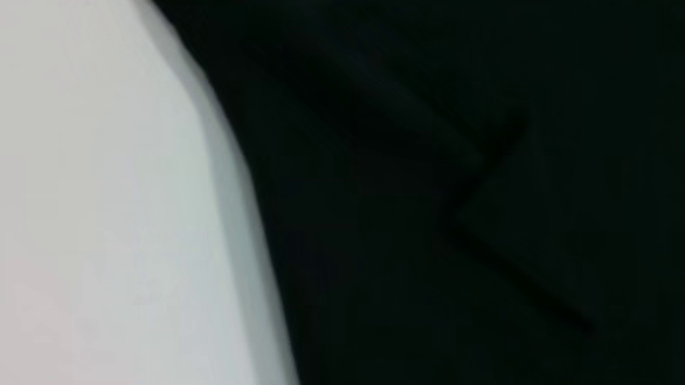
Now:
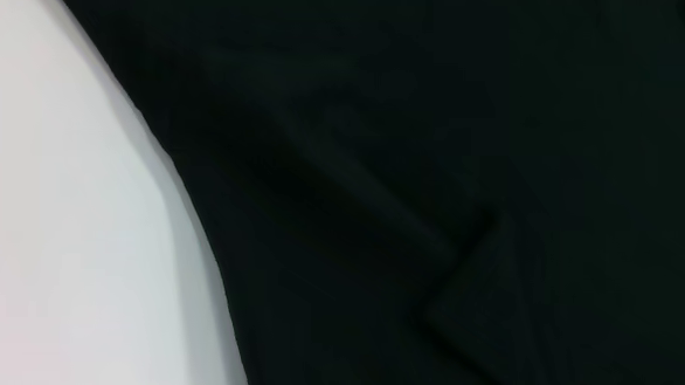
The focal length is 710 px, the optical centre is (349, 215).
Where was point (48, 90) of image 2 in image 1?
[77, 6]
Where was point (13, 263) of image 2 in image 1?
[54, 167]
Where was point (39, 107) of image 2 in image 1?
[69, 21]
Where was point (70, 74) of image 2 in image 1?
out of view
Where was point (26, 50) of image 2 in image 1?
out of view
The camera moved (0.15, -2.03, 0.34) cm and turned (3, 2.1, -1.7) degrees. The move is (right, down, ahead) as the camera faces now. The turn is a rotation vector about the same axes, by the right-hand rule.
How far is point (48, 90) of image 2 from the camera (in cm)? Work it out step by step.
In image 1: (77, 6)
Lens distortion: small
Without the rotation = (77, 6) rotated by (-3, -2.1, 1.7) degrees = (57, 35)
Shift in y = 35 − 90 = -55 px
Pixels from centre = 35 − 215 = -180 px
Depth = (focal length × move down − pixels from centre × move ahead) / shift = (710 × (-2.03) − (-180) × 0.34) / (-55) = (-1441.3 − (-61.2)) / (-55) = -1380.1 / (-55) = 25.1 cm
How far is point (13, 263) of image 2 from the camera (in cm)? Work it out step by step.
In image 1: (54, 167)
Lens distortion: small
Without the rotation = (54, 167) rotated by (-3, -2.1, 1.7) degrees = (25, 195)
Shift in y = 195 − 263 = -68 px
Pixels from centre = 195 − 215 = -20 px
Depth = (focal length × move down − pixels from centre × move ahead) / shift = (710 × (-2.03) − (-20) × 0.34) / (-68) = (-1441.3 − (-6.8)) / (-68) = -1434.5 / (-68) = 21.1 cm
